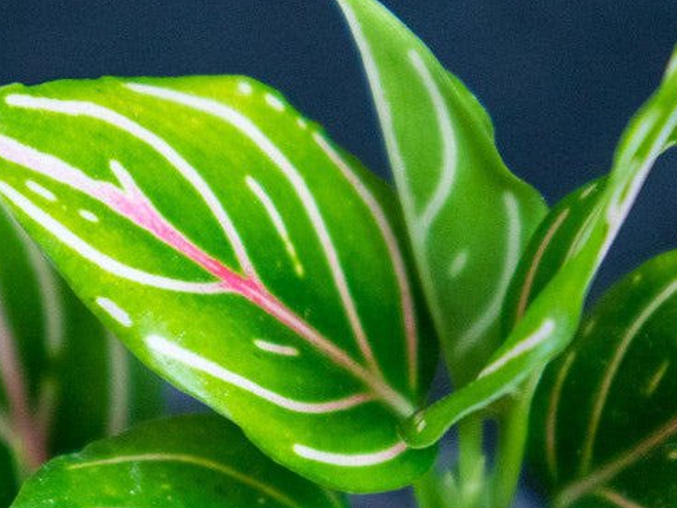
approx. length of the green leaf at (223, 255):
0.072 m
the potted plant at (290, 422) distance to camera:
0.206 m
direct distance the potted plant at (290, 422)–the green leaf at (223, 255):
0.023 m
